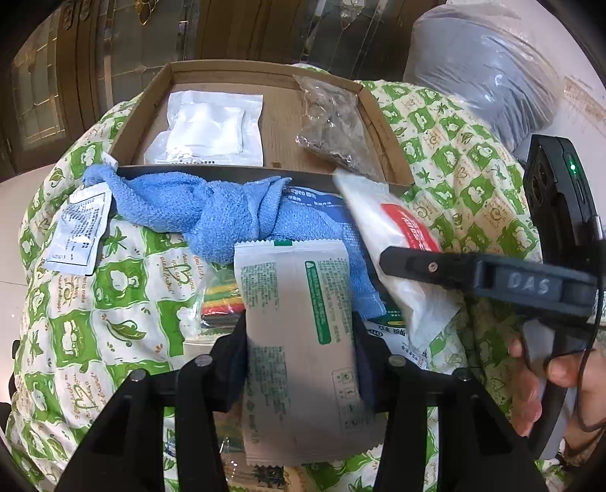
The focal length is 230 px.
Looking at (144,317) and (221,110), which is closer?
(144,317)

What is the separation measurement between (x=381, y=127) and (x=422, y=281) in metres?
0.239

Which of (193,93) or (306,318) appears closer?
(306,318)

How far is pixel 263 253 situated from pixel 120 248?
0.115 metres

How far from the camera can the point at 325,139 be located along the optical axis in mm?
220

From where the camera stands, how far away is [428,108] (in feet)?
0.876

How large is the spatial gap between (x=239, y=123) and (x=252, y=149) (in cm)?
4.0

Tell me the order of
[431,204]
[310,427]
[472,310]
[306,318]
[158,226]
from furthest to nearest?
[431,204] > [472,310] > [158,226] > [306,318] > [310,427]

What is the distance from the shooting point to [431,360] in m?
0.160

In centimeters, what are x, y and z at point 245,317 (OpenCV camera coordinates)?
(-2.6, 2.9, 10.5)

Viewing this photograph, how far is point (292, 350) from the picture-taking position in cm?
9.6

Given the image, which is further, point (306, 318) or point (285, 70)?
point (285, 70)

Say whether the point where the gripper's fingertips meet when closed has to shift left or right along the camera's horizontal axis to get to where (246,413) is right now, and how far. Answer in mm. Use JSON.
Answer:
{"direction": "left", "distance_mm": 23}

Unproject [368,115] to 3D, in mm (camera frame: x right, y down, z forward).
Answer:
(98, -204, 285)

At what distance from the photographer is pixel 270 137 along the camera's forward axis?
0.757 feet

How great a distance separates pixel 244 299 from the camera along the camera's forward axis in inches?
4.38

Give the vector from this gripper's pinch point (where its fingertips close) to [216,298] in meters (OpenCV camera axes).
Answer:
(-0.050, -0.010, 0.001)

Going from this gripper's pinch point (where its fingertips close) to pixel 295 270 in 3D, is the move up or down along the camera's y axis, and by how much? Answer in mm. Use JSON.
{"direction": "up", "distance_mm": 27}

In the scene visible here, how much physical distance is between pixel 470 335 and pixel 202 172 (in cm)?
29.4

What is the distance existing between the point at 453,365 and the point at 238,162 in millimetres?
263

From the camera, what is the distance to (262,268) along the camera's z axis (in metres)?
0.121

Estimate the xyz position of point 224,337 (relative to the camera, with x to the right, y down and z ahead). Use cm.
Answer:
(-3.3, 3.5, 9.3)

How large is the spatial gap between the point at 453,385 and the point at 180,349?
0.456ft

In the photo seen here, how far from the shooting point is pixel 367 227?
149 millimetres

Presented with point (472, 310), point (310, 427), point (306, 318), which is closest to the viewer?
point (310, 427)

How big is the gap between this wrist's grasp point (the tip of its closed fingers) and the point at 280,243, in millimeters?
44

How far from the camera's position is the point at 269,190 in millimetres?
144
